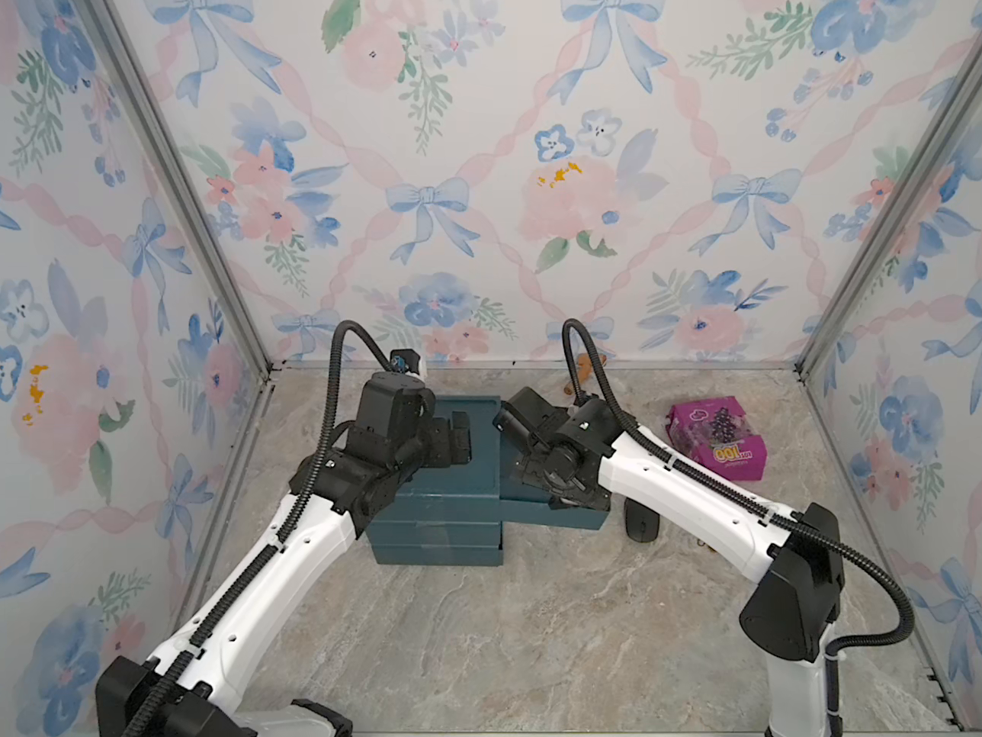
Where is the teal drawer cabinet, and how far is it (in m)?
(444, 517), 0.819 m
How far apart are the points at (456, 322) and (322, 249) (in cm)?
29.5
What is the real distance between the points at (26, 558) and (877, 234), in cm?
134.0
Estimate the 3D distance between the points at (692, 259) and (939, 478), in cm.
54.6
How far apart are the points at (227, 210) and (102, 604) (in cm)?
66.0
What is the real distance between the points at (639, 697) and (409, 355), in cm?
58.5
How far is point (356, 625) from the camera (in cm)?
88.4
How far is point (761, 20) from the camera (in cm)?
78.8
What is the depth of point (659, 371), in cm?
123.2
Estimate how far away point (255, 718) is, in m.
0.549
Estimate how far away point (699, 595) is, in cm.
91.8
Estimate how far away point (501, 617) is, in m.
0.892
